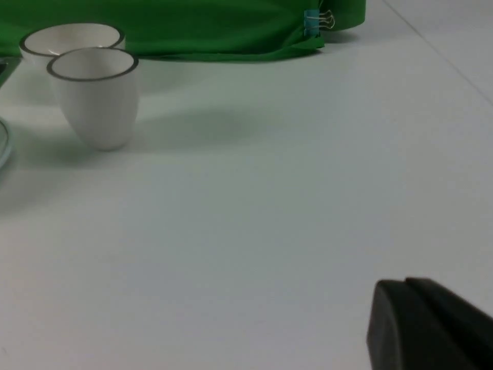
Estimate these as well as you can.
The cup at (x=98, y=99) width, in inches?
About 2.7 in.
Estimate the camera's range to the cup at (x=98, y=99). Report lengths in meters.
About 0.389 m.
